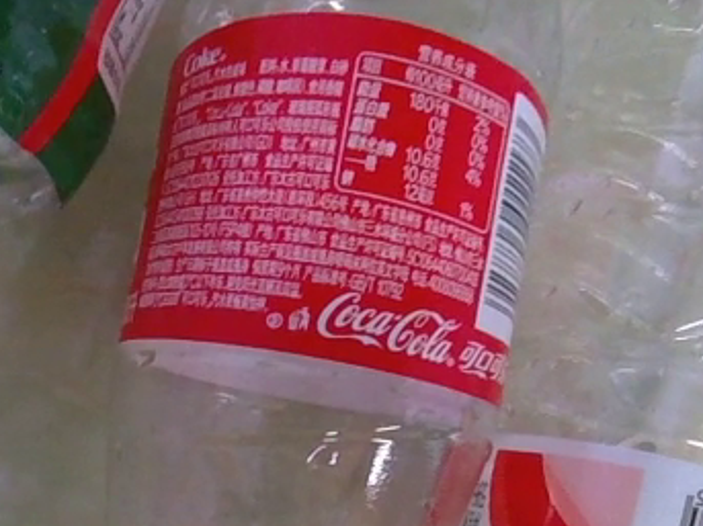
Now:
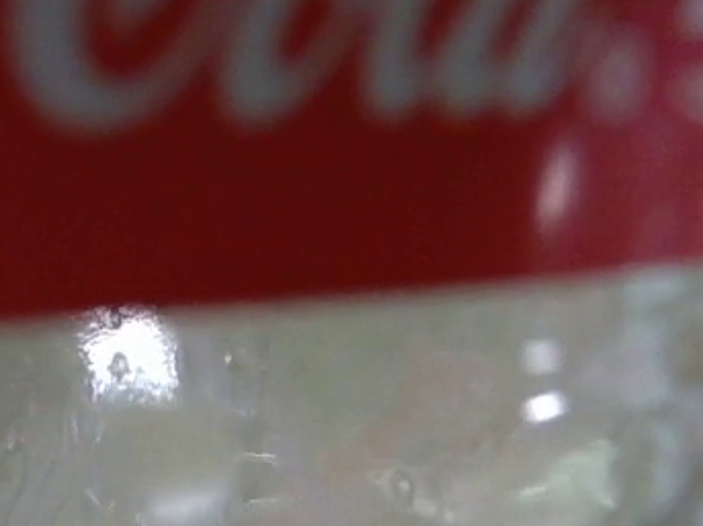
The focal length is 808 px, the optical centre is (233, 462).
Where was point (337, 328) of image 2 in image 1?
out of view
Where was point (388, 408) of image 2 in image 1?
out of view
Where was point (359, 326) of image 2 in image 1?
out of view
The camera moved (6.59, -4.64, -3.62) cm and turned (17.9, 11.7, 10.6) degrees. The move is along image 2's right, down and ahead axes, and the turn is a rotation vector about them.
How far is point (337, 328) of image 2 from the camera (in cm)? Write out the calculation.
In image 1: out of view, so can't triangulate
Depth ~ 30.5 cm
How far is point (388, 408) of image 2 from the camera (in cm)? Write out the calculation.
In image 1: out of view, so can't triangulate
Depth ~ 30.4 cm
